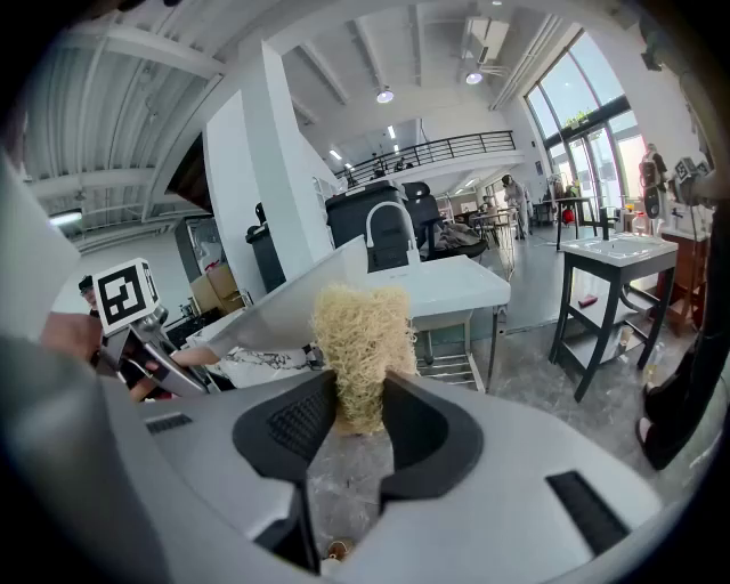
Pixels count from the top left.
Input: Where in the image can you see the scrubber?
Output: [361, 341]
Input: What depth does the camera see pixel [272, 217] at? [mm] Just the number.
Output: 790
